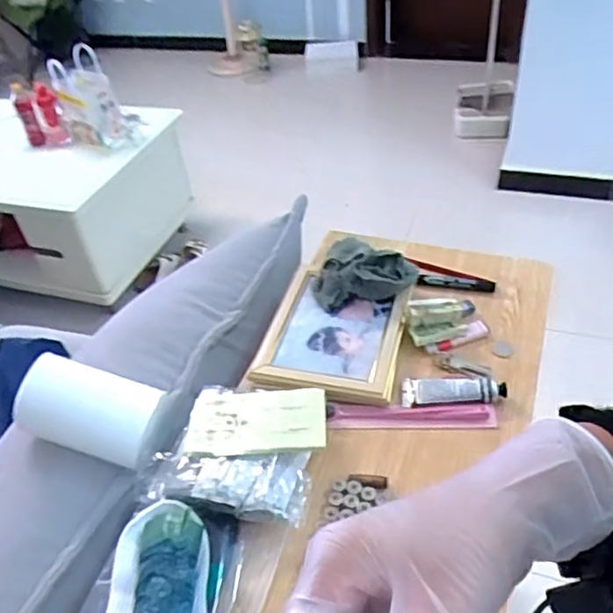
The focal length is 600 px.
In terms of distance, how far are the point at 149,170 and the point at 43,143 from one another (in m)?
0.406

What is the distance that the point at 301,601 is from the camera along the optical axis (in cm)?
20.8

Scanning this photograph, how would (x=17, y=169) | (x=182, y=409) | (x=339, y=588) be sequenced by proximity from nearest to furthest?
(x=339, y=588) < (x=182, y=409) < (x=17, y=169)

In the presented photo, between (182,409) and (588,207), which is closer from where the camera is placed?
(182,409)

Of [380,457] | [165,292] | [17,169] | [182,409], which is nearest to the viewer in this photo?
[380,457]

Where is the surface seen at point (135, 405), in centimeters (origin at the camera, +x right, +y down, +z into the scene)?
(-18.0, 10.4, 63.2)

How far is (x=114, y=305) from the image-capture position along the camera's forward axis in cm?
208.6

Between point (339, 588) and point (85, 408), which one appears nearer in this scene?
point (339, 588)

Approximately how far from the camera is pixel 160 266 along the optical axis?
2.230 meters

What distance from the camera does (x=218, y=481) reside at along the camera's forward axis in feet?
1.848

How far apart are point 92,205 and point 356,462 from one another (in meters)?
1.459

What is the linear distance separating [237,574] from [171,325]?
0.328 metres

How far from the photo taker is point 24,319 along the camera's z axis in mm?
2197

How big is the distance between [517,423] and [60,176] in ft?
5.620

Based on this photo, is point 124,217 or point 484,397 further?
point 124,217

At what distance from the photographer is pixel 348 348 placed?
27.83 inches

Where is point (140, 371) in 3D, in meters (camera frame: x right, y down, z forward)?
(-0.198, 0.078, 0.718)

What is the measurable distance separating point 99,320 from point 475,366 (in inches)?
71.93

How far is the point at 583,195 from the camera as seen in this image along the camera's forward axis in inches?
95.09

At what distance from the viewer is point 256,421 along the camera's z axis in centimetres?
60.9

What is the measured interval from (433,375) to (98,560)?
1.288 ft

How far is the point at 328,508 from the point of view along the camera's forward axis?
569mm

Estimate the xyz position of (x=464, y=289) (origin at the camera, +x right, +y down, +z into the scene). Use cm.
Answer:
(20.4, -2.2, 77.6)
